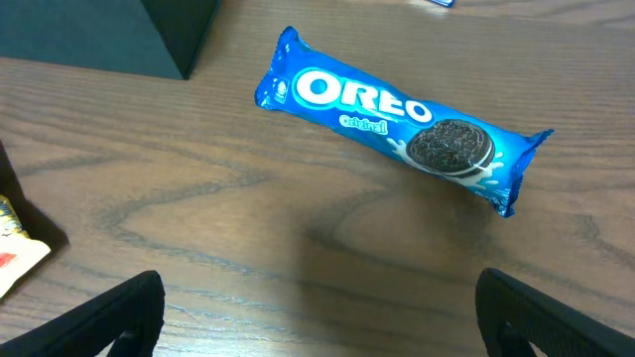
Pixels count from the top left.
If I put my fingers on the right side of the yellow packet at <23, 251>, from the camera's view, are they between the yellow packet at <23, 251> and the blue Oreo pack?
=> Yes.
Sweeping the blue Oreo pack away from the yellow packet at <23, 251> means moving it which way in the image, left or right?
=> Right.
